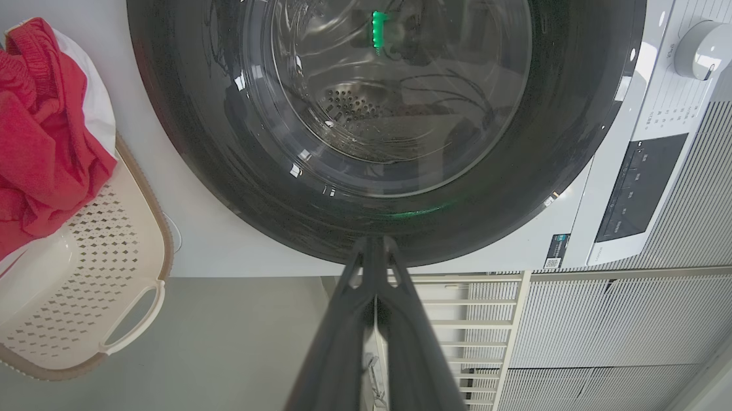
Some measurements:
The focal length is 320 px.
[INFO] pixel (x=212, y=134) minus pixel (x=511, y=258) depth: -11 centimeters.
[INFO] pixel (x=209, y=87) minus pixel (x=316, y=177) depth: -9 centimeters.
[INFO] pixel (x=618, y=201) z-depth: 41 centimeters.
